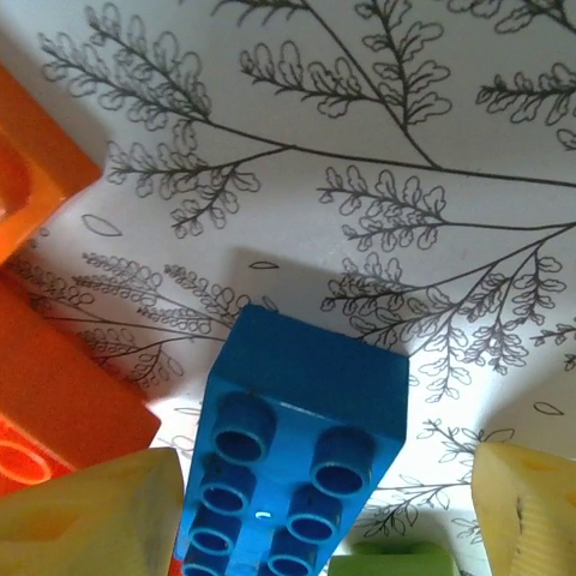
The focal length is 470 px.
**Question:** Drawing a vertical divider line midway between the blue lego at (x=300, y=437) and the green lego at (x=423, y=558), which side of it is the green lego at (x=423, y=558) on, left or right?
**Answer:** right

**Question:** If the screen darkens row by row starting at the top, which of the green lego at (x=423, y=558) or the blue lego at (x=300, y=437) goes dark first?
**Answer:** the blue lego

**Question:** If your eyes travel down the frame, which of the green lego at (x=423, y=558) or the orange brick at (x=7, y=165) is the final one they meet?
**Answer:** the green lego

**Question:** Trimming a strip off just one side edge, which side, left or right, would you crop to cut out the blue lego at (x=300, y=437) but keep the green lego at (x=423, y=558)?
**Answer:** left

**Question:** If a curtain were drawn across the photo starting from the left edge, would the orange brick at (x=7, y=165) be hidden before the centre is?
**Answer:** yes

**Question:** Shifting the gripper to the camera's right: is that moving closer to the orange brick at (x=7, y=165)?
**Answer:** no

